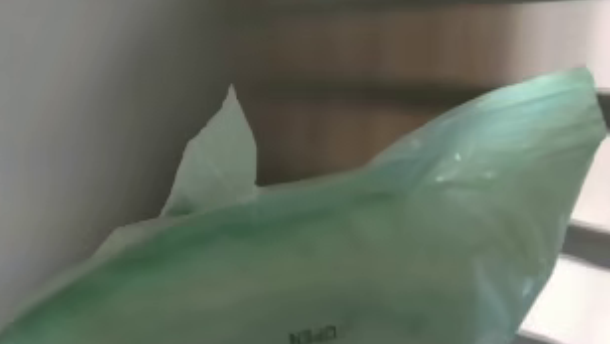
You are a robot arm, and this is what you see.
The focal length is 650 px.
What depth does the camera see the spot at (108, 173) at? roughly 245 mm
Give me the range from the camera to the spot at (4, 66). roughly 217 mm
Distance of the spot at (6, 241) from the lens? roughly 222 mm
how far away is the spot at (6, 241) from the spot at (108, 173) roughly 45 mm
Looking at this photo, what's the depth of the spot at (54, 136)? roughly 230 mm
How far away from the viewer does the spot at (116, 114) sit? roughly 244 mm
How far is it from the spot at (108, 42) over to the spot at (116, 114)? roughly 26 mm
What distance is there between the spot at (54, 136) and the spot at (90, 84)? roughly 23 mm
